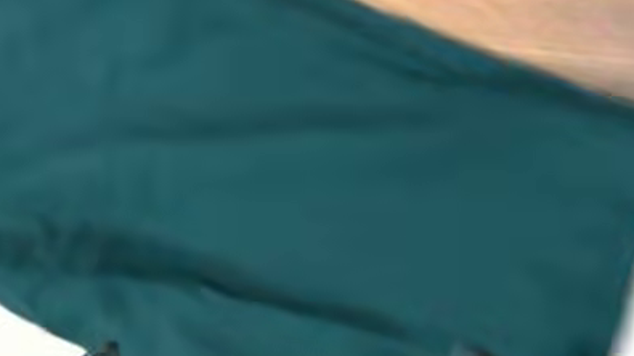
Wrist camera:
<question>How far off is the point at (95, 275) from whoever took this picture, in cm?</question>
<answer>32.6 cm</answer>
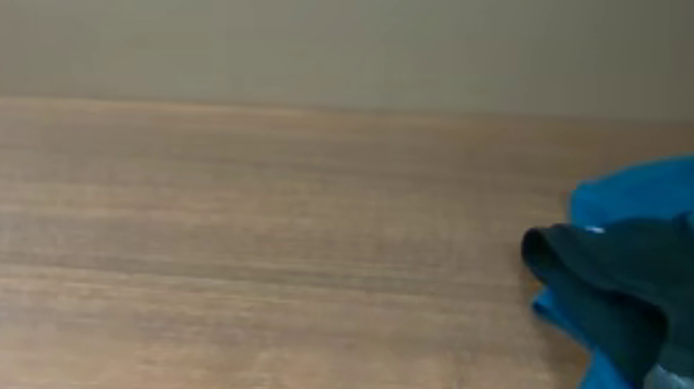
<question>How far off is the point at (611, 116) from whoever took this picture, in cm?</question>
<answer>63.2 cm</answer>
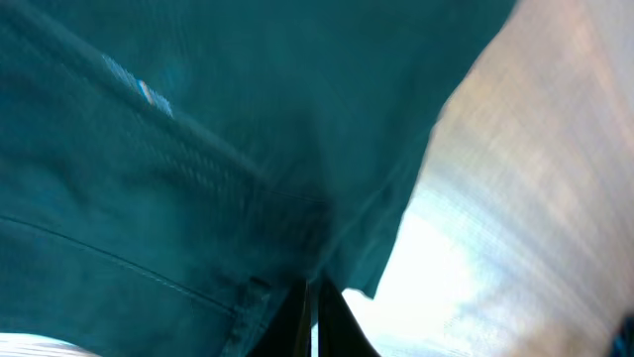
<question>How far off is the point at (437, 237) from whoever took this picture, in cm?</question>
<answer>29.9 cm</answer>
